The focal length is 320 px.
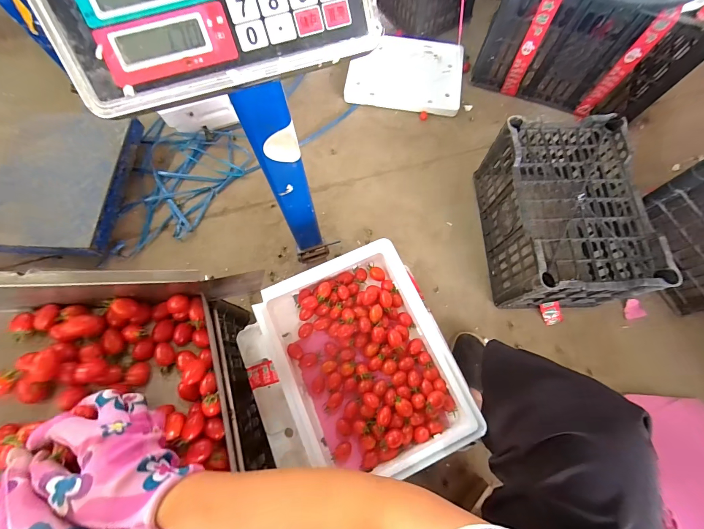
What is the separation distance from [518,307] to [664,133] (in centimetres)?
71.5

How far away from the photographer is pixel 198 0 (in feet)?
0.77

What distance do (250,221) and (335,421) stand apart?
0.58 metres

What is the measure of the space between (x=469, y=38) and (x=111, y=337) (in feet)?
4.24

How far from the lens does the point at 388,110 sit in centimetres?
96.6

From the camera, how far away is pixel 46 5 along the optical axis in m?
0.22

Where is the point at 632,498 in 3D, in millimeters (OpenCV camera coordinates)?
(266, 223, 303)

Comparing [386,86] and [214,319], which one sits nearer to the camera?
[214,319]

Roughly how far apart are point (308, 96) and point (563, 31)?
2.192ft

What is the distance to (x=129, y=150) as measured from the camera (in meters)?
0.86

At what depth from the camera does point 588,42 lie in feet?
2.52

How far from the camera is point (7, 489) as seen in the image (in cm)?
25.7

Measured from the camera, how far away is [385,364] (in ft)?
1.75

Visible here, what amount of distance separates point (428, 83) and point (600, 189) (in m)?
0.58

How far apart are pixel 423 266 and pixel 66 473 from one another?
725mm

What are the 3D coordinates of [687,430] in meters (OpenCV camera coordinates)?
(0.703, 0.348, 0.667)

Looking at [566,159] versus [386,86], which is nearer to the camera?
[566,159]

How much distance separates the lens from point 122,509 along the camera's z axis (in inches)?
9.90

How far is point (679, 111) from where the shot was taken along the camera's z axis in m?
0.91

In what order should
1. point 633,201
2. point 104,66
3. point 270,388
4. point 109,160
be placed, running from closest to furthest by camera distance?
point 104,66 → point 270,388 → point 633,201 → point 109,160

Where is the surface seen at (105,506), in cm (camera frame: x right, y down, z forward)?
(-19.4, 19.1, 25.1)

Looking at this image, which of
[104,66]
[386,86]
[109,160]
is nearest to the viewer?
[104,66]
